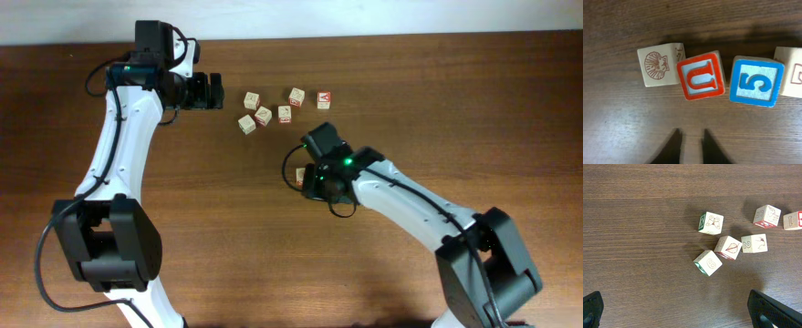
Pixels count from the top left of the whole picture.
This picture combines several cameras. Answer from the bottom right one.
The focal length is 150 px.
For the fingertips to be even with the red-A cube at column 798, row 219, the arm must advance 19 cm.
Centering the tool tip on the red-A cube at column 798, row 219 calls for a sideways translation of 22 cm right.
